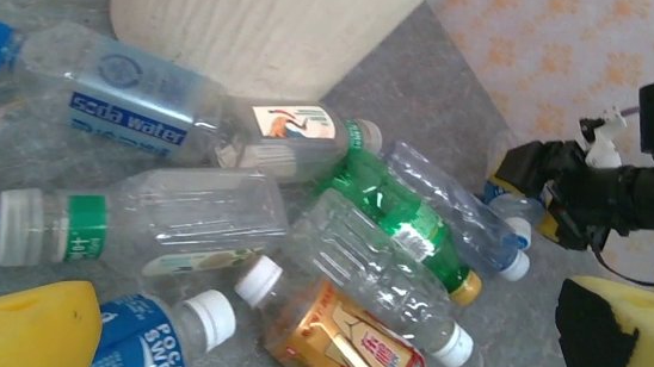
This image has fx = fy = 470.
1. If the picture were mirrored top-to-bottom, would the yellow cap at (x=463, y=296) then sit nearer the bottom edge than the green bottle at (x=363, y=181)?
No.
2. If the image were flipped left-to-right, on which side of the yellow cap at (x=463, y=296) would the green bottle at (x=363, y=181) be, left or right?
Right.
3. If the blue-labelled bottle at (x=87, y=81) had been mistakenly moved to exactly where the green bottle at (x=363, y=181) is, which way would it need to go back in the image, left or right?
Left.
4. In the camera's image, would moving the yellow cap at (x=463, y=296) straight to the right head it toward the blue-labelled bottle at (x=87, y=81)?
No.
